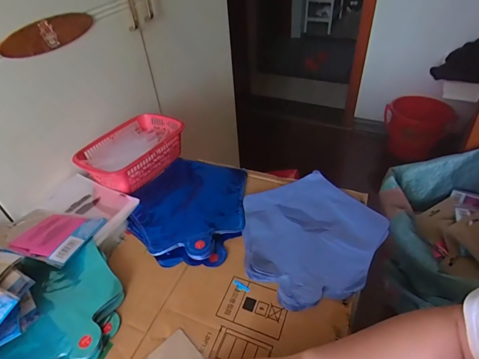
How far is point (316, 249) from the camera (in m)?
0.51
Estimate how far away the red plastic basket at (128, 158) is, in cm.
65.8
